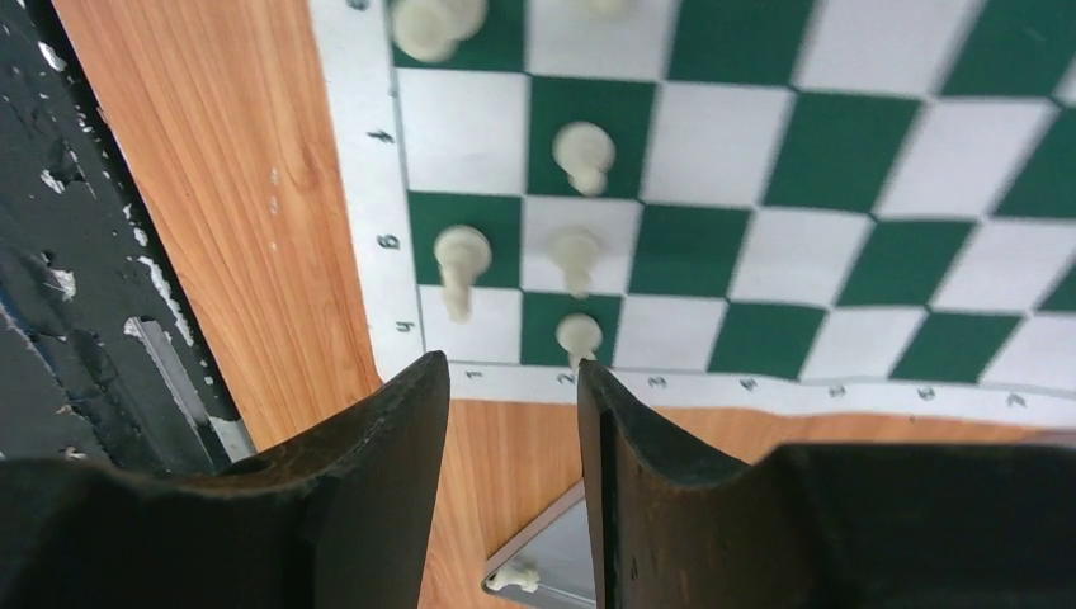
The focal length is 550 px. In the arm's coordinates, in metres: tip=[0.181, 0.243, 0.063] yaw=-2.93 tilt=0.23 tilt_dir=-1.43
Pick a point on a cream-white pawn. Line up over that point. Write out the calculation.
Cream-white pawn: at (572, 241)
Where the gripper would land: (513, 267)
Offset right in the image ≈ 0.020 m
Offset up in the image ≈ 0.011 m
Image right, in the arm's axes = (cos(yaw), sin(yaw)) = (cos(-2.93), sin(-2.93)) = (-0.978, -0.210)
Image up, in the arm's axes = (-sin(yaw), cos(yaw)) = (0.210, -0.978)
Move = offset right × image right + offset up × image up = 0.020 × (-0.978, -0.210) + 0.011 × (0.210, -0.978) = (-0.017, -0.015) m
Goal = tip + move = (0.181, 0.243) + (-0.017, -0.015) = (0.164, 0.228) m
Length of the move = √((-0.017)² + (-0.015)²) = 0.023 m
Lined up before moving (within 0.02 m)? 0.023 ≥ 0.02, so no
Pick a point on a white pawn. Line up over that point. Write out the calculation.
White pawn: at (461, 246)
Where the gripper would land: (513, 267)
Offset right in the image ≈ -0.017 m
Offset up in the image ≈ 0.010 m
Image right, in the arm's axes = (cos(yaw), sin(yaw)) = (cos(-2.93), sin(-2.93)) = (-0.978, -0.210)
Image up, in the arm's axes = (-sin(yaw), cos(yaw)) = (0.210, -0.978)
Move = offset right × image right + offset up × image up = -0.017 × (-0.978, -0.210) + 0.010 × (0.210, -0.978) = (0.019, -0.006) m
Goal = tip + move = (0.181, 0.243) + (0.019, -0.006) = (0.200, 0.237) m
Length of the move = √(0.019² + (-0.006)²) = 0.01992 m
Lined up before moving (within 0.02 m)? 0.01992 < 0.02, so yes
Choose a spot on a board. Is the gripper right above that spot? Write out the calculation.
Board: at (831, 216)
Where the gripper would land: (513, 267)
Offset right in the image ≈ 0.102 m
Offset up in the image ≈ 0.020 m
Image right, in the arm's axes = (cos(yaw), sin(yaw)) = (cos(-2.93), sin(-2.93)) = (-0.978, -0.210)
Image up, in the arm's axes = (-sin(yaw), cos(yaw)) = (0.210, -0.978)
Move = offset right × image right + offset up × image up = 0.102 × (-0.978, -0.210) + 0.020 × (0.210, -0.978) = (-0.096, -0.041) m
Goal = tip + move = (0.181, 0.243) + (-0.096, -0.041) = (0.085, 0.202) m
Length of the move = √((-0.096)² + (-0.041)²) = 0.104 m
Lined up (within 0.02 m)? 0.104 ≥ 0.02, so no
